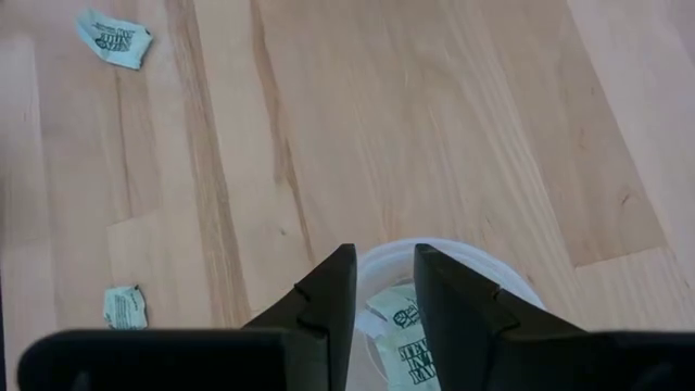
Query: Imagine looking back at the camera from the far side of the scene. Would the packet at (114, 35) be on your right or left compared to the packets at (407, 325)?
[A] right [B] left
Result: A
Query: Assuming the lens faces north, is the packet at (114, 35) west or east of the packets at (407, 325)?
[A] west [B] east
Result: A
